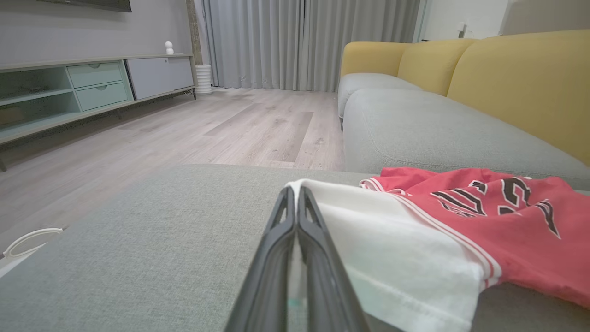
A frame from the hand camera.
Of the low cabinet located at (x=92, y=88) and the sofa located at (x=520, y=77), is the latter farther from the camera? Format: JSON
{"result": false}

Need the closer of the spot at (x=146, y=237) and the spot at (x=56, y=28) to the camera. Format: JSON
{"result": "spot at (x=146, y=237)"}

Which of the spot at (x=248, y=91) and the spot at (x=309, y=130) is the camera farther from? Format: JSON
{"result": "spot at (x=248, y=91)"}

The pale wooden floor located at (x=207, y=128) is how far from the camera (meters)? Format: JSON
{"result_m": 1.74}

Depth check: is the spot at (x=131, y=313) in front of the spot at (x=203, y=122) from the camera's point of view? Format: JSON
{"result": true}

How far from the camera would you say the spot at (x=357, y=56) is (meters)? Format: JSON
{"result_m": 2.46}

Report the point-to-point distance between the sofa located at (x=520, y=77) and the low cabinet located at (x=92, y=88). In meters, please. Format: JSON
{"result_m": 2.37}

